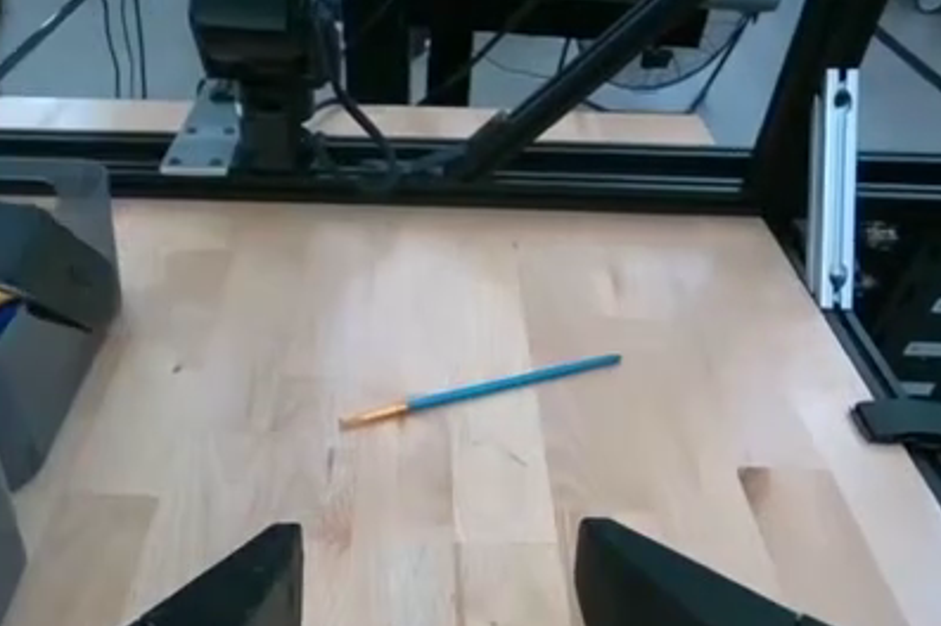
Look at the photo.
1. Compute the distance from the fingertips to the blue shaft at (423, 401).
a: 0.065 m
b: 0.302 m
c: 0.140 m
b
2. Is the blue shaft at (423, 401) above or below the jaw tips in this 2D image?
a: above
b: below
a
